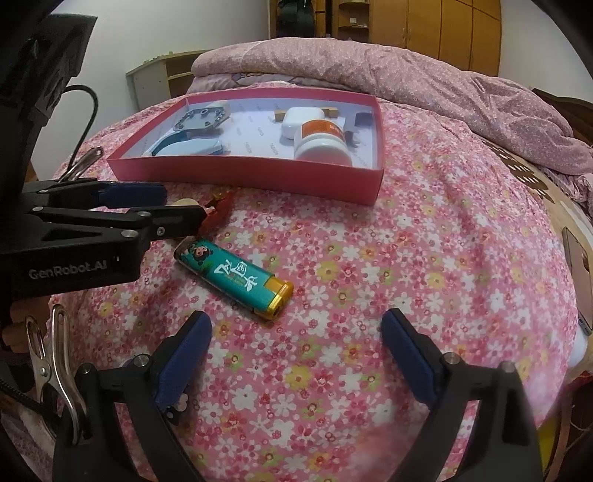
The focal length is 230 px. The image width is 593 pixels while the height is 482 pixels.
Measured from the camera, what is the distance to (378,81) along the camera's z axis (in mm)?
508

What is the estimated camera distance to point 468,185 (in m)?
0.15

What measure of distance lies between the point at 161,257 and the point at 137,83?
1.72 meters

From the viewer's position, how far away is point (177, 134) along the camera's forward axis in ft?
0.69

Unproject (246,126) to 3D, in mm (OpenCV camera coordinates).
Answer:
(-58, -141, 232)

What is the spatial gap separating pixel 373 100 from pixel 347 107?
1.32 inches

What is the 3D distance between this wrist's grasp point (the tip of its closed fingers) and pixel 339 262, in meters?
0.04

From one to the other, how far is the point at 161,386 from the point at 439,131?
45.6cm

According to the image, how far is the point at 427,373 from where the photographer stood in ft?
0.21

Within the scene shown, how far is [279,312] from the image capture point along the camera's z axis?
0.12m

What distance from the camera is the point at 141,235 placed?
83 mm

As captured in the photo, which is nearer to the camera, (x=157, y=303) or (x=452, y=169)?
(x=157, y=303)

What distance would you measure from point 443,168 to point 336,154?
0.358 ft

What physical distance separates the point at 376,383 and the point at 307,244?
8.9 centimetres

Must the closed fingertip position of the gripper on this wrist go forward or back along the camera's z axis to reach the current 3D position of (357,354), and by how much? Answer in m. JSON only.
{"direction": "back", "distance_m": 0.026}

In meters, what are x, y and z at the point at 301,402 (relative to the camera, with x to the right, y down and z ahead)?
(0.002, 0.073, 0.091)

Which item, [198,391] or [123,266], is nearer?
[123,266]

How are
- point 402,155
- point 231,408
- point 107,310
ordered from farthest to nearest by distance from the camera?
point 402,155, point 107,310, point 231,408

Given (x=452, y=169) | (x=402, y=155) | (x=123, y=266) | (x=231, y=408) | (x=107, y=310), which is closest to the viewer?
(x=123, y=266)

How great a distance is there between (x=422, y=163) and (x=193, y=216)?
203 millimetres

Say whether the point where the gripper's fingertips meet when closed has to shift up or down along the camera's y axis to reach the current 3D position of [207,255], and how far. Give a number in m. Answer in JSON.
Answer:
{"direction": "up", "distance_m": 0.033}

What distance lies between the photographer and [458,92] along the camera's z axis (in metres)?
0.40

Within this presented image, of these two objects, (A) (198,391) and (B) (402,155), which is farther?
(B) (402,155)

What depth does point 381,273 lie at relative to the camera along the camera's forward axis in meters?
0.13

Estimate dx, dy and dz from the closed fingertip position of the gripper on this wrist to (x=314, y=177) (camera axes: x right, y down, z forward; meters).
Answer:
(0.011, -0.084, 0.016)

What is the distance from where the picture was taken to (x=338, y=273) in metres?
0.13

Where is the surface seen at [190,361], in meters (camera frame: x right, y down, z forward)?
(-0.046, 0.048, 0.082)
